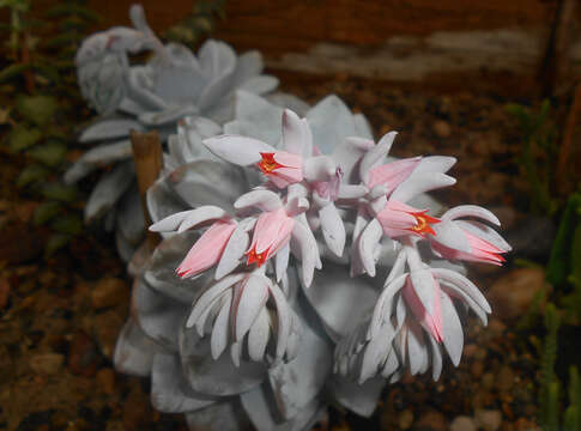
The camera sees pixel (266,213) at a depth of 10.6 inches.
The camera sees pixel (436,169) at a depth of 11.1 inches.
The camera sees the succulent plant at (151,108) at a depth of 16.3 inches.
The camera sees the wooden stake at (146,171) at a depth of 13.1 inches.
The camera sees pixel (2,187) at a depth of 17.9 inches.
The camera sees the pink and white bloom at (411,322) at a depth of 10.9 inches.
